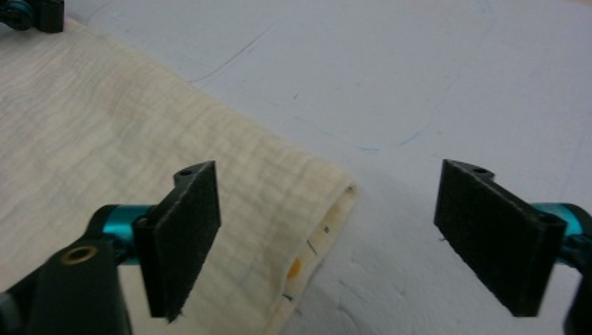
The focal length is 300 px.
depth of the spot at column 386, row 110
1: 8.8 cm 2: 36.1 cm 3: 17.8 cm
=> 3
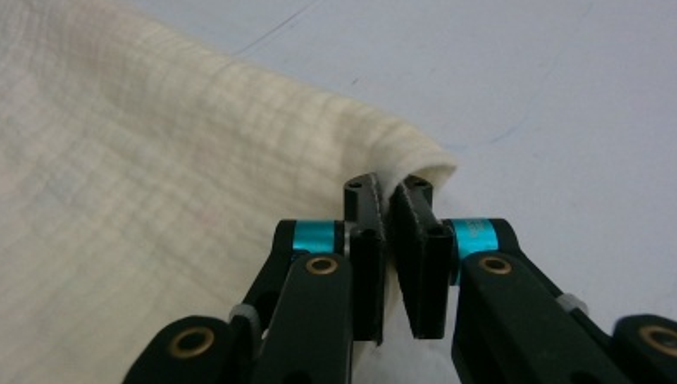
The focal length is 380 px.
depth of the spot at column 123, row 35
1: 31.0 cm 2: 54.2 cm 3: 10.2 cm 4: 17.8 cm
=> 4
